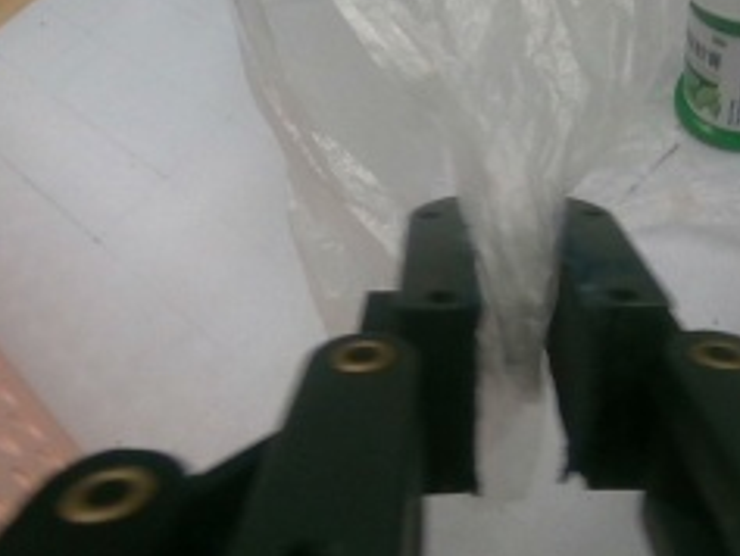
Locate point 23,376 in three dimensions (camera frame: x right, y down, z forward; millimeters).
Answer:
(-100, 29, 214)

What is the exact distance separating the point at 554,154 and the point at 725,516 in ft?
0.21

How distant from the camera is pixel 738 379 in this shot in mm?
69

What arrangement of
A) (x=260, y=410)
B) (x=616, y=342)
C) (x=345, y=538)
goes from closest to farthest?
(x=345, y=538), (x=616, y=342), (x=260, y=410)

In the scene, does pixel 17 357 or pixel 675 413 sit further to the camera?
pixel 17 357

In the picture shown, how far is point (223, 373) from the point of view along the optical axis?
19.1cm

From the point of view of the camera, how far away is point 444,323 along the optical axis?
0.276 ft

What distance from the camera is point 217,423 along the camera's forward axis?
0.601ft

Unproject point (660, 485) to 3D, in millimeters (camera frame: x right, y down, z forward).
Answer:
(36, 25, 78)

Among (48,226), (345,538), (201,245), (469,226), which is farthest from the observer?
(48,226)

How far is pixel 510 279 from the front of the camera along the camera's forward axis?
0.330ft

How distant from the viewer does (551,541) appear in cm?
13.8

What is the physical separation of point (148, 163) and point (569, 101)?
0.18m

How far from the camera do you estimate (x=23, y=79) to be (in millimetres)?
303

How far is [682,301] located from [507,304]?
0.251ft

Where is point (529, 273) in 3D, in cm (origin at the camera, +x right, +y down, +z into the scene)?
(2.4, -0.1, 10.1)

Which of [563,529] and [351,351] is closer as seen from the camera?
[351,351]

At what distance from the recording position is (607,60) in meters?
0.11

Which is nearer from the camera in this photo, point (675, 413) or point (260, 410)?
point (675, 413)

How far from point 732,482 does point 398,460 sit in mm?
31

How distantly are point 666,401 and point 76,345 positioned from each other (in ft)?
0.60

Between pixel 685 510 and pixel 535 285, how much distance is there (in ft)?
0.13

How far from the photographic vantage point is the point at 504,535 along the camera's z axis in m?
0.14
